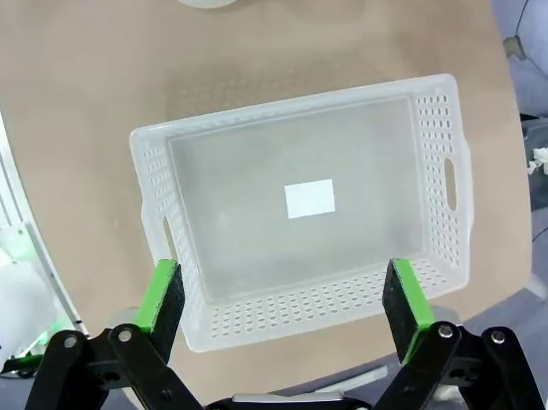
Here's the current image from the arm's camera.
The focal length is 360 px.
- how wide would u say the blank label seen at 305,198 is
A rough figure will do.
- About 3cm, judging by the image.
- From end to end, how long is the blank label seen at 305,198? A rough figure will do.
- Roughly 5cm at its longest.
